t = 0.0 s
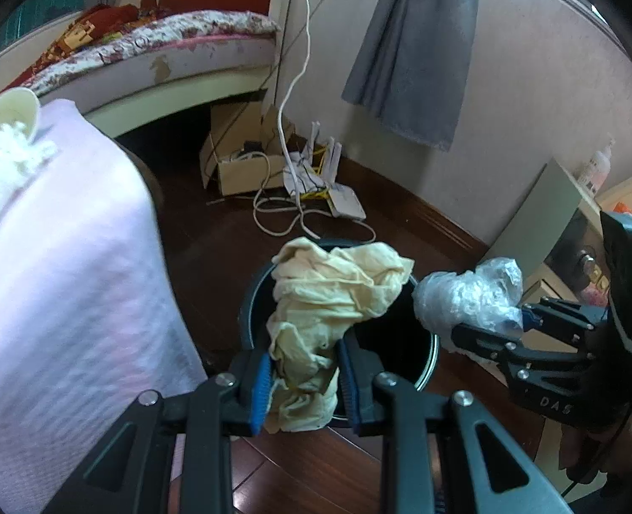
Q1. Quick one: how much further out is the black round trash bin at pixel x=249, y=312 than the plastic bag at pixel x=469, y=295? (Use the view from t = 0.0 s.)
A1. 11.7 cm

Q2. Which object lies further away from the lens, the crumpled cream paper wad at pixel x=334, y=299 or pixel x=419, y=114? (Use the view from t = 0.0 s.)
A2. Pixel x=419, y=114

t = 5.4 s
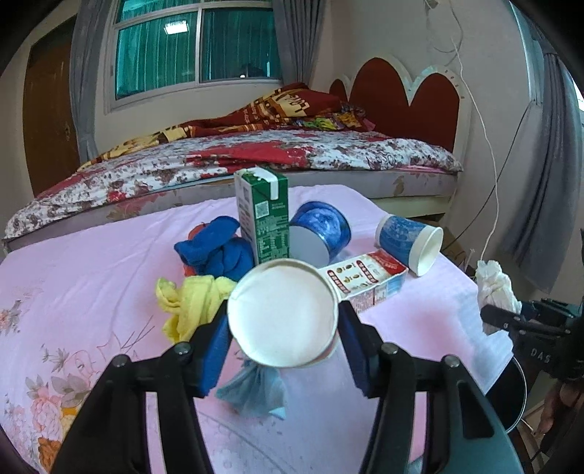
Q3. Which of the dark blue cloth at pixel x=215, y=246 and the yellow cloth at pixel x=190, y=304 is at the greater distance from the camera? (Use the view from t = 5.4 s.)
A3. The dark blue cloth

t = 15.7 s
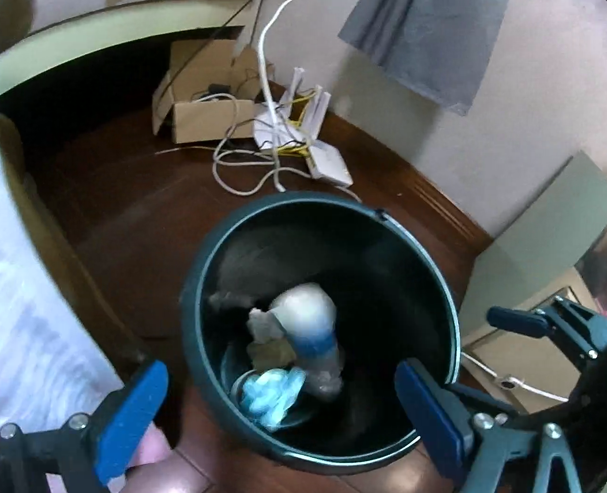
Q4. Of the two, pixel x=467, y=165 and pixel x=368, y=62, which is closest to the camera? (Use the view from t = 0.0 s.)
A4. Pixel x=368, y=62

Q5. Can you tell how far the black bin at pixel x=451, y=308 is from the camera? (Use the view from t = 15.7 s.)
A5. 24.3 cm

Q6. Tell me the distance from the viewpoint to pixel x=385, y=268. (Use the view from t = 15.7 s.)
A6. 31.2 cm

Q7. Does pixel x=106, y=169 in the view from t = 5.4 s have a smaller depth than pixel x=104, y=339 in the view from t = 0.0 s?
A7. Nope

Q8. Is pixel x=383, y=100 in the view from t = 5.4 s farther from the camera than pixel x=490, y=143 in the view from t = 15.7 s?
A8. Yep

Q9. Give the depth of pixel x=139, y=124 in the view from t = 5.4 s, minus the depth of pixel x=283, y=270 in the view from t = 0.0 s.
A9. 128.6 cm

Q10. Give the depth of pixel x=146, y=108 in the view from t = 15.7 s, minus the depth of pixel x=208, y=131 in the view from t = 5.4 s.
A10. -42.6 cm

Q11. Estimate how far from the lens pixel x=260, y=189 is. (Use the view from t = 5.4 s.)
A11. 19.1 cm

